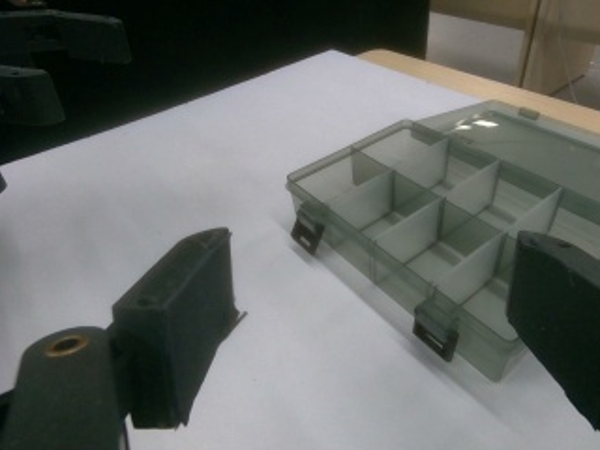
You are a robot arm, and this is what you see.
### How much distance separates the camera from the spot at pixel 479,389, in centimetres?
Estimated at 20.8 centimetres.

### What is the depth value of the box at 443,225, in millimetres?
I'd estimate 278 millimetres.

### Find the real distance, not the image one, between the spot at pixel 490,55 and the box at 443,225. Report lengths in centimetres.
About 227.1 centimetres apart.

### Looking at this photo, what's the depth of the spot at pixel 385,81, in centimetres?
52.1 centimetres, roughly.

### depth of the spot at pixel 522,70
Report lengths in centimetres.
The camera is 151.7 centimetres from the spot at pixel 522,70.

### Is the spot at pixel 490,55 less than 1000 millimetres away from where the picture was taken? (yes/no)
no

